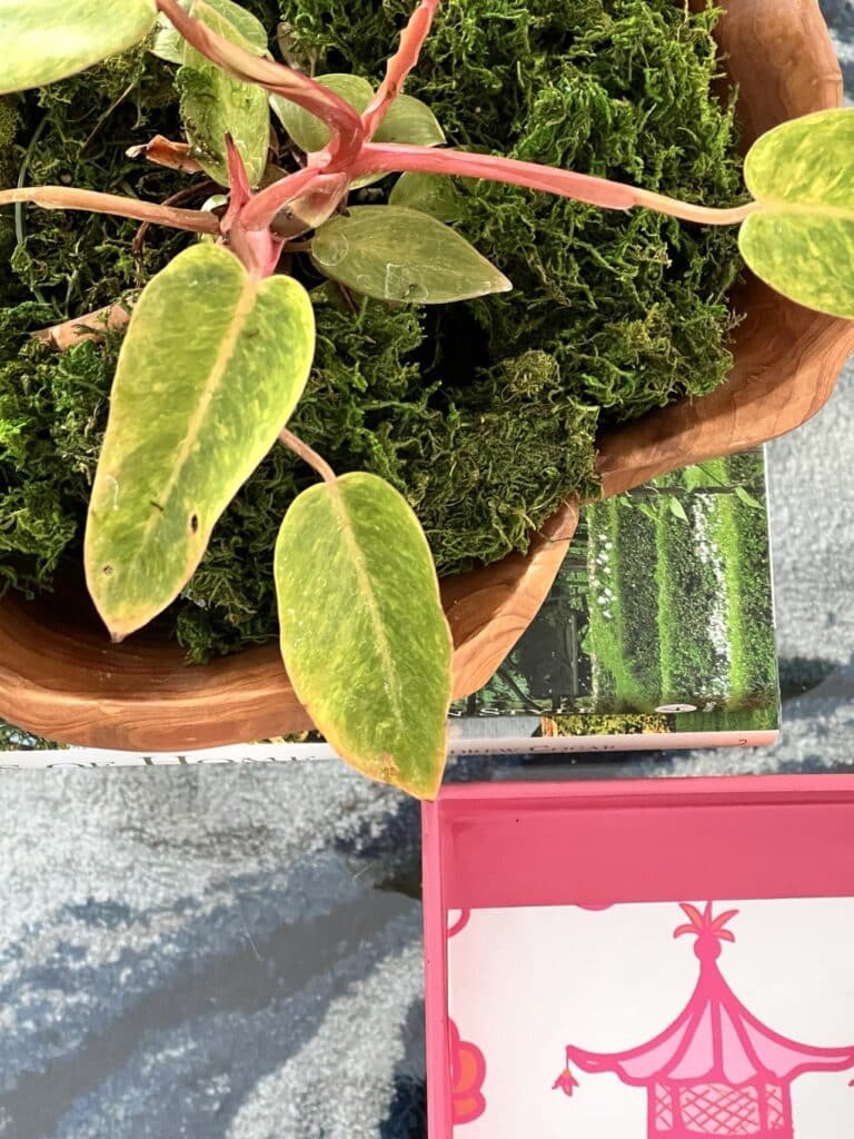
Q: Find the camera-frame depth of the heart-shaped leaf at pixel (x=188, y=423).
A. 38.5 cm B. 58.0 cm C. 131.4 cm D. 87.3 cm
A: A
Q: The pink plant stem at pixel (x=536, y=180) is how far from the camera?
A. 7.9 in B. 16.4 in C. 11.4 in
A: B
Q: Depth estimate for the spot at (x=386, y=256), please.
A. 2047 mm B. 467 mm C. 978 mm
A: B
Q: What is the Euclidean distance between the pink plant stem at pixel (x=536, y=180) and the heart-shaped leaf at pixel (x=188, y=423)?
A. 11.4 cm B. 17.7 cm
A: A
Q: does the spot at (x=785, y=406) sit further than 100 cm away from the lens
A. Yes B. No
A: B
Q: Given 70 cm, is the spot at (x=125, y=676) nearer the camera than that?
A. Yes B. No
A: A
